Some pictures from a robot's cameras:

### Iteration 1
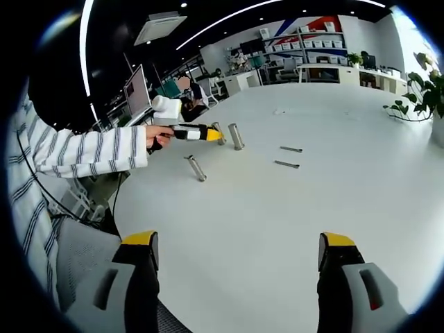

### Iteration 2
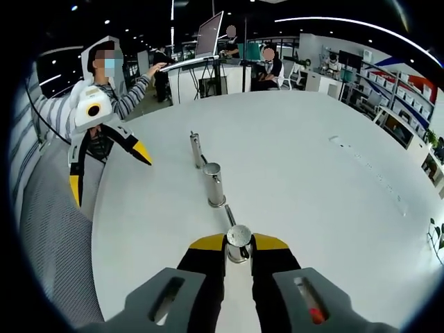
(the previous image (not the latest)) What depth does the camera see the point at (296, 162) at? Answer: 26.4 centimetres
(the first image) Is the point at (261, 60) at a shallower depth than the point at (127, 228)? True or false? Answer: false
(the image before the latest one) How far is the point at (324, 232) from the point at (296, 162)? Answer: 14.9 centimetres
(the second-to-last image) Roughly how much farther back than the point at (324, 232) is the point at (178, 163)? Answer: 26.9 centimetres
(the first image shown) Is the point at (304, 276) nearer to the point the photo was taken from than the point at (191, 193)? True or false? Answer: true
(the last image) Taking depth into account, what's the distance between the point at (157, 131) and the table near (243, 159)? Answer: 26.6 centimetres
